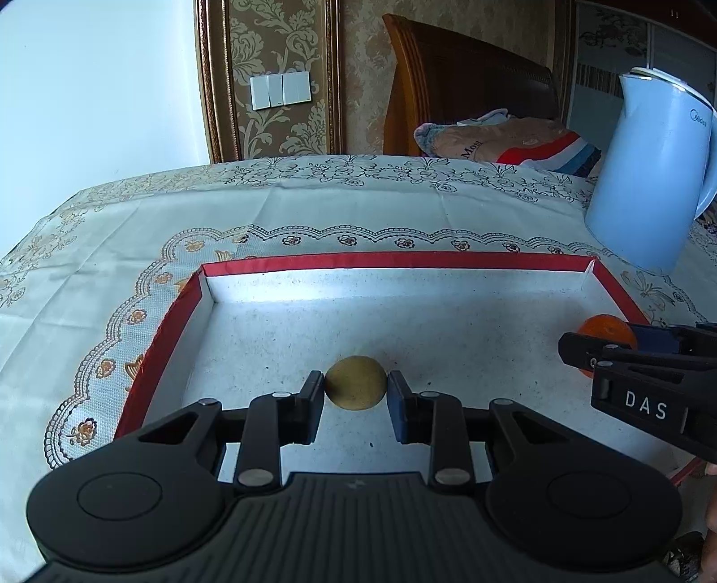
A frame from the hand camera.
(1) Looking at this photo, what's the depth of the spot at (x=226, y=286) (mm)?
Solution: 228
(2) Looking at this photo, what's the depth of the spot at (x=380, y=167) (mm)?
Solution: 471
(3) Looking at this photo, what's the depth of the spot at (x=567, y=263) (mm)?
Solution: 235
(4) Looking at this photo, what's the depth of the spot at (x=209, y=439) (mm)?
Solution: 76
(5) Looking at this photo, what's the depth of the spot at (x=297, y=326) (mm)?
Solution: 221
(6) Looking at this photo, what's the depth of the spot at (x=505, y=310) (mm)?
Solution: 229
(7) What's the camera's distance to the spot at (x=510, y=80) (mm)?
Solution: 1366
